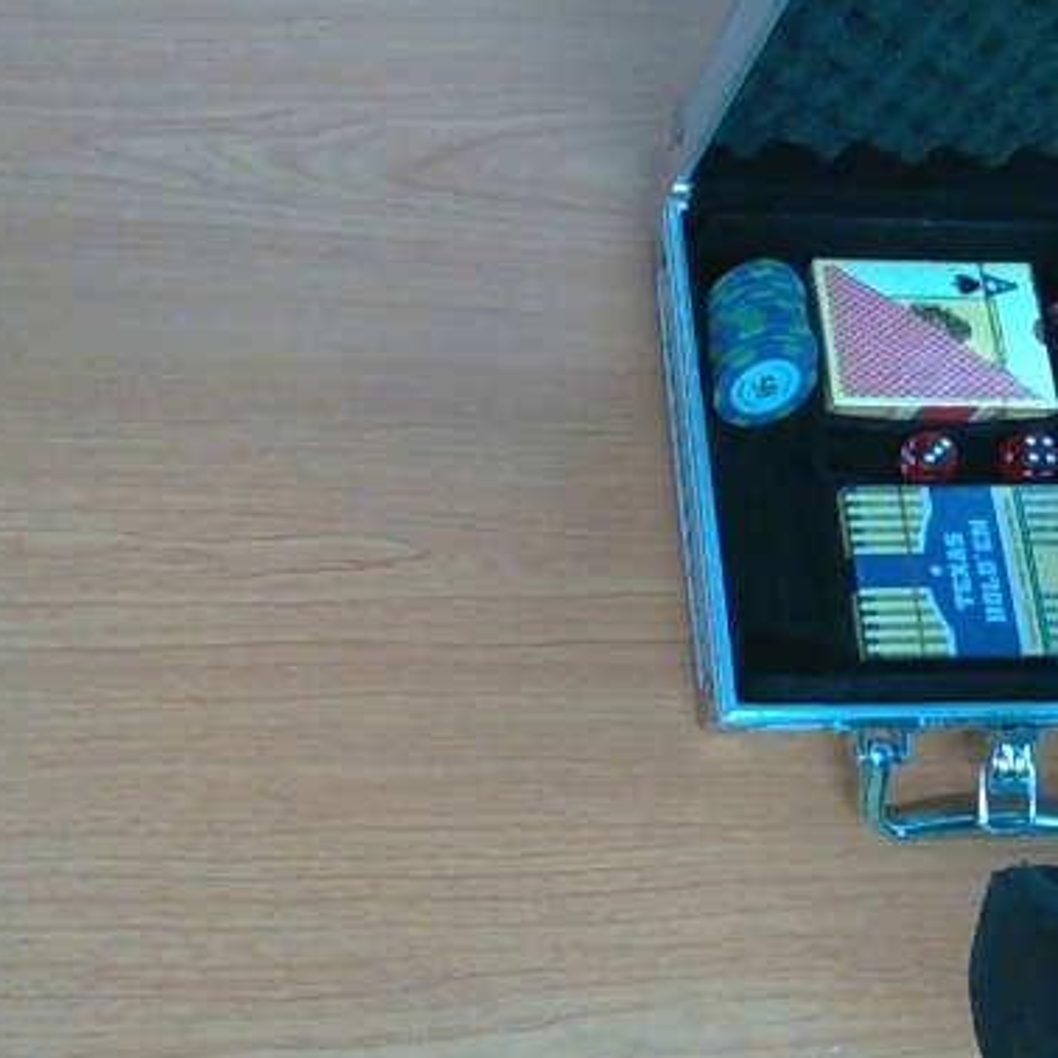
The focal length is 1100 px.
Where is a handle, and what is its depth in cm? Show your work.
Position in the image: (1009, 810)
Opposite edges: (1012, 729), (1014, 832)
Apparent span = sqrt((1014 - 1012)**2 + (832 - 729)**2) = 103 px
Real span ~ 3.6 cm
Depth = focal length * real span / apparent span = 1100 * 3.6 / 103 = 38.4 cm
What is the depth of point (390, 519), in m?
0.412
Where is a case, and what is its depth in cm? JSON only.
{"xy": [983, 57], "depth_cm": 36.8}
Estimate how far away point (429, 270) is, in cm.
44.9
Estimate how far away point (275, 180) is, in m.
0.458
